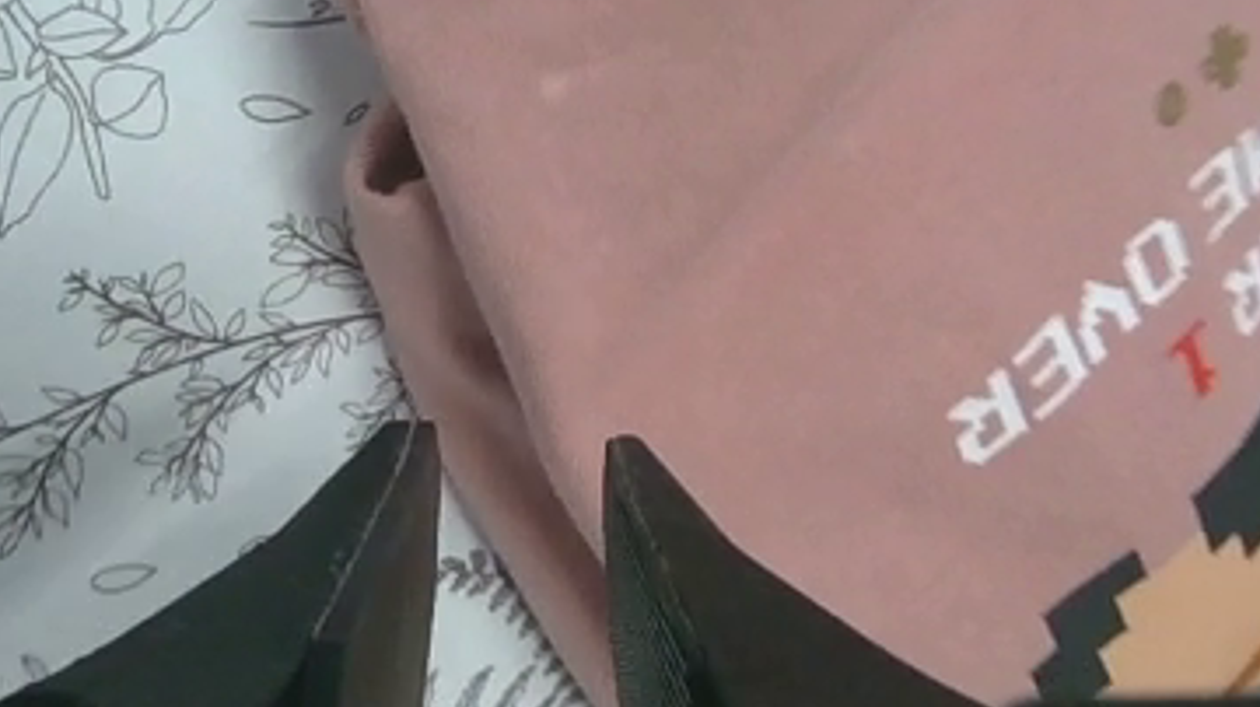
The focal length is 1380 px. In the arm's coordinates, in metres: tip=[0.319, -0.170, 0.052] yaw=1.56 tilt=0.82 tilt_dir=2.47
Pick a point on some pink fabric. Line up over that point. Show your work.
Pink fabric: at (1013, 106)
Going straight down, the gripper lands at: (337, 358)
Error right in the picture ≈ 0.096 m
Error up in the picture ≈ 0.031 m
Picture right, in the arm's axes = (cos(yaw), sin(yaw)) = (cos(1.56), sin(1.56)) = (0.011, 1.000)
Picture up, in the arm's axes = (-sin(yaw), cos(yaw)) = (-1.000, 0.011)
Move = error right * picture right + error up * picture up = 0.096 * (0.011, 1.000) + 0.031 * (-1.000, 0.011) = (-0.030, 0.096) m
Goal = tip + move = (0.319, -0.170) + (-0.030, 0.096) = (0.289, -0.074) m
Length of the move = sqrt((-0.030)^2 + 0.096^2) = 0.101 m
Lined up already (within 0.02 m)? 0.101 >= 0.02, so no
